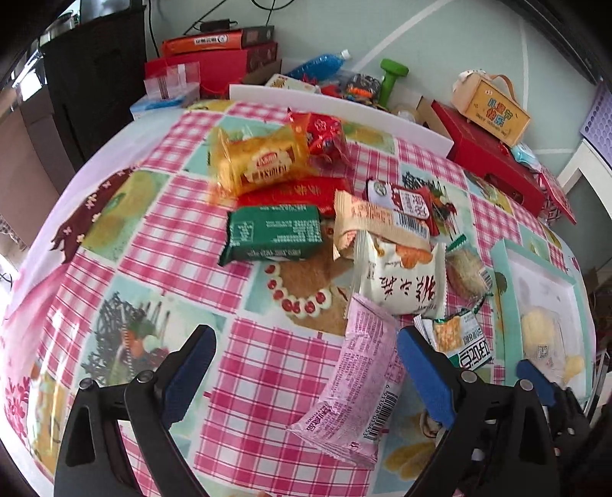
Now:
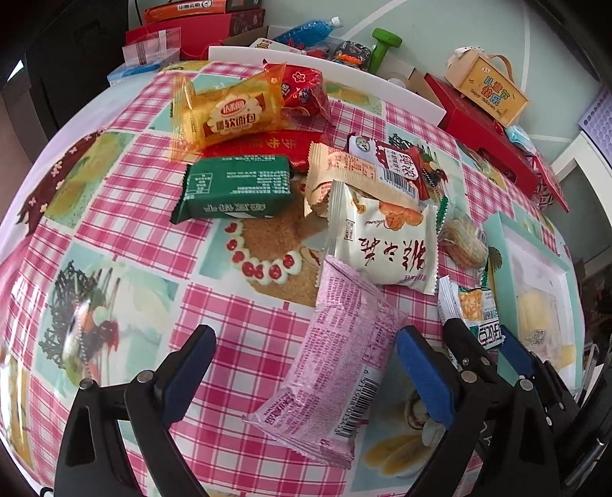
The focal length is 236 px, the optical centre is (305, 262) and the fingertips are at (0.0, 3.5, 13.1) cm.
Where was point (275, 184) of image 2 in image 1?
[309, 233]
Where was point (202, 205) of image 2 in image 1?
[245, 251]
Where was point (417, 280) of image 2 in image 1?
[428, 309]
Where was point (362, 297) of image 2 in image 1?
[383, 327]
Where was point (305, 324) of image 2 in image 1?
[336, 350]
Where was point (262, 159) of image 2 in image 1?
[295, 208]
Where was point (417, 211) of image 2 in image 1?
[427, 251]
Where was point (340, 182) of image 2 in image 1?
[363, 230]
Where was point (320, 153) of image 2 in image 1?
[344, 201]
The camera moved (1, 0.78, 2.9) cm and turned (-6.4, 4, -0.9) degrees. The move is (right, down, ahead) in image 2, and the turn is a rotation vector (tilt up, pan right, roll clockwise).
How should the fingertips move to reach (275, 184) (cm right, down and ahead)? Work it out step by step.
In image 1: (309, 233)
Lens distortion: too large to triangulate
Depth by eye ≈ 14.0 cm
Right of the camera ≈ -1.8 cm
Down from the camera ≈ -4.9 cm
From the fingertips = (right, down, depth) − fingertips = (-1.8, -4.9, 14.0) − (0.0, 3.5, 13.1) = (-1.8, -8.4, 0.9) cm
Between the fingers? no
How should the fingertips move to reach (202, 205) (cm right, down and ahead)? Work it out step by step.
In image 1: (245, 251)
Lens distortion: too large to triangulate
Depth by eye ≈ 13.4 cm
Right of the camera ≈ -6.4 cm
Down from the camera ≈ -3.6 cm
From the fingertips = (right, down, depth) − fingertips = (-6.4, -3.6, 13.4) − (0.0, 3.5, 13.1) = (-6.4, -7.1, 0.3) cm
Between the fingers? no
